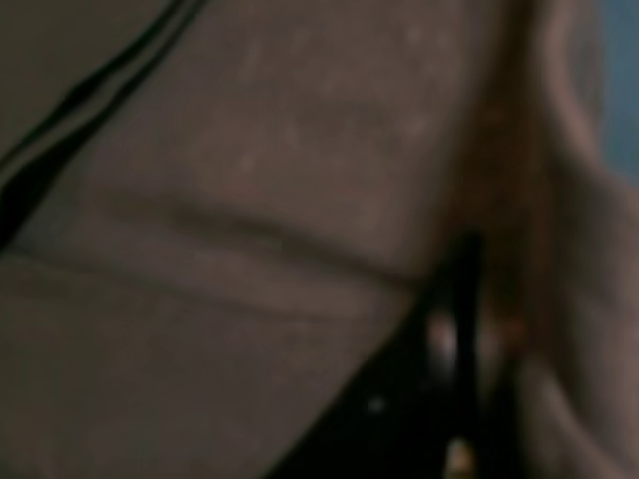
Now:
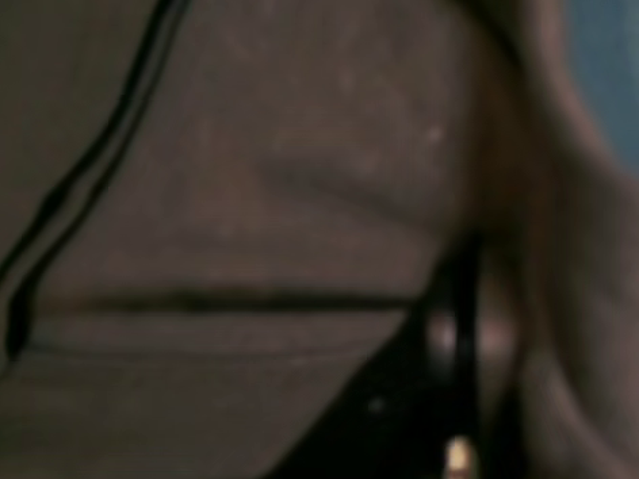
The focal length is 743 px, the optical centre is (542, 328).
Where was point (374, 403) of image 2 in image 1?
on the gripper
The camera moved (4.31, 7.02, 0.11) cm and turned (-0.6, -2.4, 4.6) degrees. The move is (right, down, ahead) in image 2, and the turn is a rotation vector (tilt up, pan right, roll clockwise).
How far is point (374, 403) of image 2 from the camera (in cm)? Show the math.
Same point in image 1: it moves with the camera, so can't triangulate
Depth ≈ 8.3 cm
